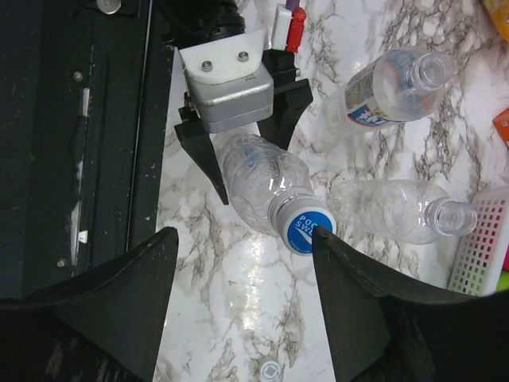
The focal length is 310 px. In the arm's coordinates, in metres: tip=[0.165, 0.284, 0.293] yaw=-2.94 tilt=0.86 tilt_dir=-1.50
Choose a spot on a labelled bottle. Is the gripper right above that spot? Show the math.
Labelled bottle: pixel (400, 87)
Going straight down, the gripper lands at: (222, 203)
Gap right in the image ≈ 0.154 m
Gap up in the image ≈ 0.110 m
Image right, in the arm's axes = (cos(yaw), sin(yaw)) = (cos(-2.94), sin(-2.94)) = (-0.980, -0.200)
Image up, in the arm's axes = (-sin(yaw), cos(yaw)) = (0.200, -0.980)
Move = gap right * image right + gap up * image up = 0.154 * (-0.980, -0.200) + 0.110 * (0.200, -0.980) = (-0.129, -0.139) m
New position = tip + move = (0.165, 0.284) + (-0.129, -0.139) = (0.036, 0.145) m
Distance to move = sqrt((-0.129)^2 + (-0.139)^2) = 0.190 m
Lined up (within 0.02 m)? 0.190 >= 0.02, so no
